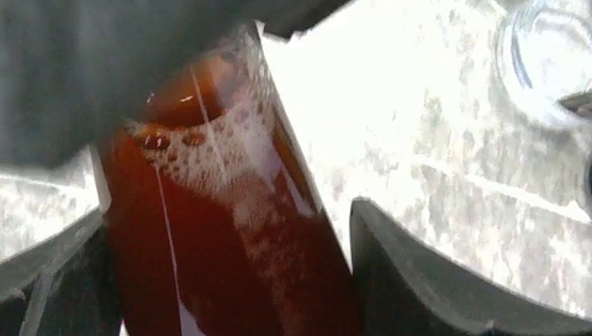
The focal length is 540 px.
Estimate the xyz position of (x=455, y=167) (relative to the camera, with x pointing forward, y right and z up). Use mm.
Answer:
(343, 100, 1)

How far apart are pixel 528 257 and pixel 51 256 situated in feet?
1.065

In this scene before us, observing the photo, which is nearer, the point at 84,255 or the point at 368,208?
the point at 84,255

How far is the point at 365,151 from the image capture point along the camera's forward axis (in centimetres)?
32.2

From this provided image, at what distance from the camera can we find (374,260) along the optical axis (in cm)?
11.7

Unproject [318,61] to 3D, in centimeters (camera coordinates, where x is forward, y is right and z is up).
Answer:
(31.9, 1.3, 6.4)

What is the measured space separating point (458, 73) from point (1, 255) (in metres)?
0.286

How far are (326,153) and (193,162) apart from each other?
21.7cm

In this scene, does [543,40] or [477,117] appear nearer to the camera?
[477,117]

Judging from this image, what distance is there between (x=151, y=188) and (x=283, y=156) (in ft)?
0.089

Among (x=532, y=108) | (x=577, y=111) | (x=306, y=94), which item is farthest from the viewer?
(x=532, y=108)

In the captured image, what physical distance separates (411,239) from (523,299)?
30 mm

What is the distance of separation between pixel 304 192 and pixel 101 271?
0.047 m

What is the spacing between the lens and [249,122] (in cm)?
10.1

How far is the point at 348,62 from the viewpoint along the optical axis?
1.070 feet

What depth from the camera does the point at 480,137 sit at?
35.3 centimetres

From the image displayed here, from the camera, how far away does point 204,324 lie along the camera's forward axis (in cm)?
11.1

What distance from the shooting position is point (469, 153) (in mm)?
348

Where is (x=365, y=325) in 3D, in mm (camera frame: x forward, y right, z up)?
(125, 16, -36)

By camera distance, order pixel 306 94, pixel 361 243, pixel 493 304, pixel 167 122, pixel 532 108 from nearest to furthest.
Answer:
pixel 493 304 < pixel 167 122 < pixel 361 243 < pixel 306 94 < pixel 532 108

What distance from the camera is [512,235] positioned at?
35.2cm

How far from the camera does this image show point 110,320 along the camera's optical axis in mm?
120

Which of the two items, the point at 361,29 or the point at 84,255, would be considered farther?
the point at 361,29
